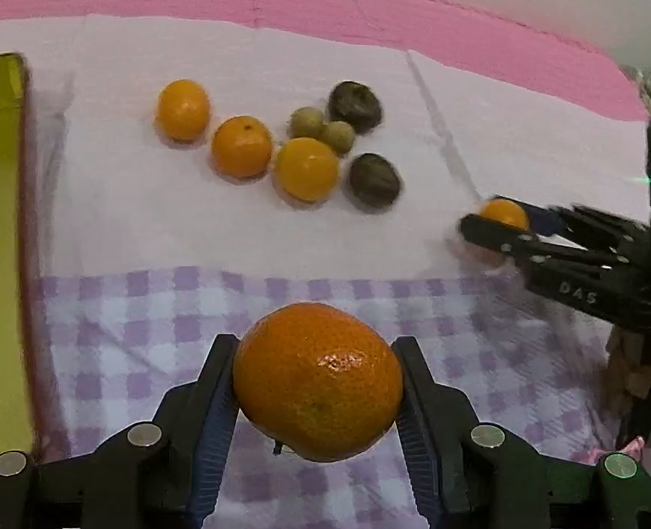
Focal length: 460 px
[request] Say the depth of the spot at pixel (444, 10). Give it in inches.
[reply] ~19.6 inches
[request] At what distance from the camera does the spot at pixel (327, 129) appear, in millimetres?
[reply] ~301 millimetres
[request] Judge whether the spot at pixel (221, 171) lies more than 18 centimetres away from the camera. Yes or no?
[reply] yes
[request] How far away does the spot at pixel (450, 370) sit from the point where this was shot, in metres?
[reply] ~0.260 metres
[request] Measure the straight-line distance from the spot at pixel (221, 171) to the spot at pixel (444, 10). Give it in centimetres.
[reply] ~40.6 centimetres
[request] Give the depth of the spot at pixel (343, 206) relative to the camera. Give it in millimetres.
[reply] ~295 millimetres
